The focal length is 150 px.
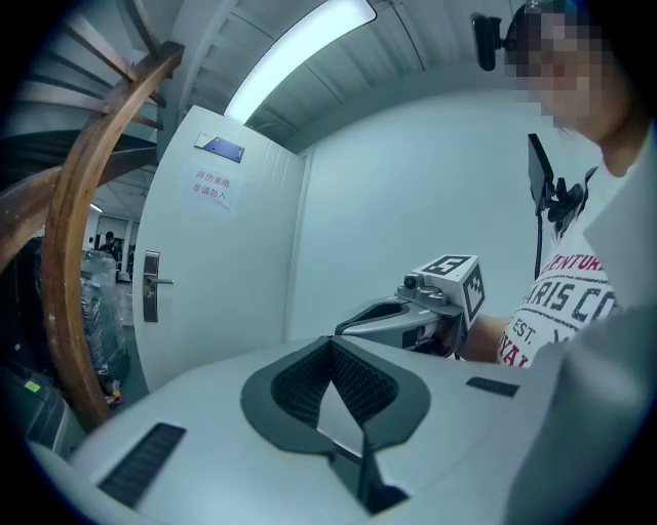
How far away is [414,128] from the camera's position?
642 millimetres

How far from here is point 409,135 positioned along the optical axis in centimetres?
66.0

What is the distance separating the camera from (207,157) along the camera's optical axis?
637 mm

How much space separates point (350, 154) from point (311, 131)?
621 millimetres

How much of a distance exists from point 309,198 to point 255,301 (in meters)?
0.784

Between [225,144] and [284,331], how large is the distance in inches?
51.17

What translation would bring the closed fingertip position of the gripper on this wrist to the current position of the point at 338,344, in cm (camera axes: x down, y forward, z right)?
(0.0, -1.5, -0.2)

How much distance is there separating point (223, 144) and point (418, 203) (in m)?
1.130

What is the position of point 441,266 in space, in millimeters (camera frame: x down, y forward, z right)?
(5, 184, 153)

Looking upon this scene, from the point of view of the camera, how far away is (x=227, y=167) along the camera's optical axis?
728 millimetres

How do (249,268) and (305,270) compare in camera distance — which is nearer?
(249,268)

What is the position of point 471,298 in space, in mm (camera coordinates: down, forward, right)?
(42, 140, 165)

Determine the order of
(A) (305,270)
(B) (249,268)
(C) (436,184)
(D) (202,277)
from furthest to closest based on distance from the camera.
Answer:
1. (A) (305,270)
2. (B) (249,268)
3. (D) (202,277)
4. (C) (436,184)

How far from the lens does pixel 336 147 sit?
37.57 inches

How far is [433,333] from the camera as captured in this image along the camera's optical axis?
144 millimetres

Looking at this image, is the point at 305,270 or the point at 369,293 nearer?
the point at 369,293

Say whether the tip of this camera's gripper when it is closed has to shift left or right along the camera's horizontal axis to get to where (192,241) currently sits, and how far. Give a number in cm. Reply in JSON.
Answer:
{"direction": "left", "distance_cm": 70.6}

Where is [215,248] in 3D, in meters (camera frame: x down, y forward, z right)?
(-0.076, 0.725, -0.616)

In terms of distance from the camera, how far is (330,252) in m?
0.894

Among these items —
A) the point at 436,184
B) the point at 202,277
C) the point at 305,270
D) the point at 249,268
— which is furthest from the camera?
the point at 305,270

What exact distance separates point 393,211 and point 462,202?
0.312 meters

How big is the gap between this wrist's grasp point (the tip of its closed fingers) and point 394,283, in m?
0.627

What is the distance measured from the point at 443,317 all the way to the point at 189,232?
0.988m

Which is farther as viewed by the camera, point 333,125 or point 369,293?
point 333,125

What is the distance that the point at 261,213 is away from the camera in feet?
2.978

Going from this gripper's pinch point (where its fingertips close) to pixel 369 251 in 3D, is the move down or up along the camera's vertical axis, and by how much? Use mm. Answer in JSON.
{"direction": "up", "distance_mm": 108}

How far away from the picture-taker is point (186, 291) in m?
0.619
